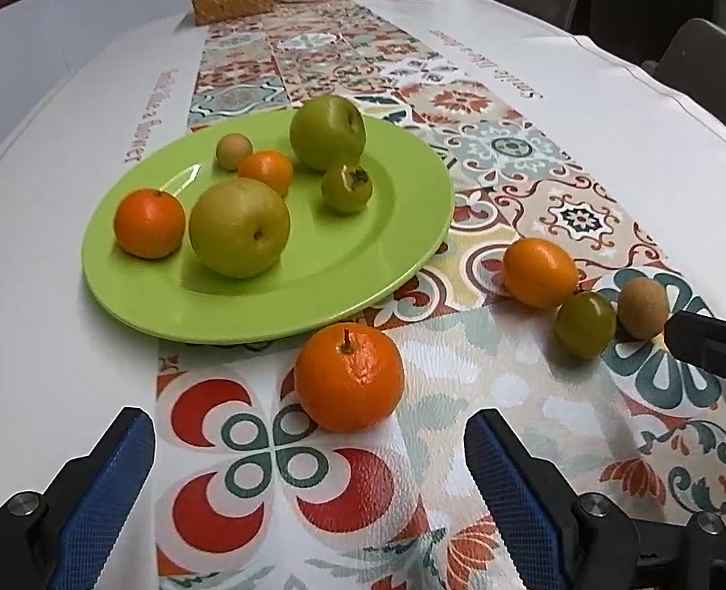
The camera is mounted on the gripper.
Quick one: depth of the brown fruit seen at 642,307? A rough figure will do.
0.18 m
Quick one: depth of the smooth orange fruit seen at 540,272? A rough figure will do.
0.19 m
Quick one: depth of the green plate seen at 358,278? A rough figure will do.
0.20 m
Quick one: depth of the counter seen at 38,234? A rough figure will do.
0.28 m
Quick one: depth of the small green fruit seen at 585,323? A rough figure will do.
0.18 m
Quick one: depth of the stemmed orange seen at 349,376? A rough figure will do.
0.15 m
